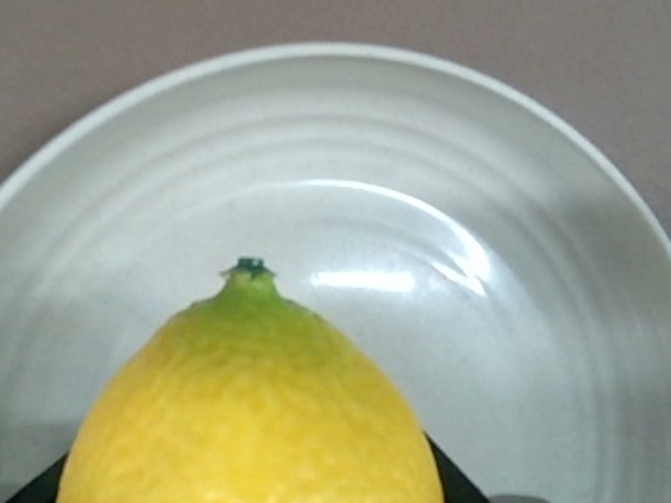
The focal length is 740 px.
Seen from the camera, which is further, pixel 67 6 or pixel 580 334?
pixel 580 334

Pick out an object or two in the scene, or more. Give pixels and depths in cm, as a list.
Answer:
- lemon (250, 473): 9.9 cm
- plate (576, 292): 19.5 cm

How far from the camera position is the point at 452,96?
0.175 m

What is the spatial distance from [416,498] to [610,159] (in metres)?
0.139

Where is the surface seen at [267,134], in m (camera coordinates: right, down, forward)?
(-0.016, -0.028, 0.171)

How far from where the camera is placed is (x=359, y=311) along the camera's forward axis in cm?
18.8

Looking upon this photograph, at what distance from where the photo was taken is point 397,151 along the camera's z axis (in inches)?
7.17

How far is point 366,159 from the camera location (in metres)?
0.182

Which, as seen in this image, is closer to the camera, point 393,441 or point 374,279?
point 393,441

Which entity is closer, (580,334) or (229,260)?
(229,260)

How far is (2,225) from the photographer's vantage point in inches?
5.77

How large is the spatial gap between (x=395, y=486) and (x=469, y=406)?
0.301ft

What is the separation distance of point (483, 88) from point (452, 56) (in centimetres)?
3.0

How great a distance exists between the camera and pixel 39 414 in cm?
16.3

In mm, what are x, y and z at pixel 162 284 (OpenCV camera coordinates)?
(-40, 8, 172)

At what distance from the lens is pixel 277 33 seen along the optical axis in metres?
0.187

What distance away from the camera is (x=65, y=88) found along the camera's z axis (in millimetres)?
173
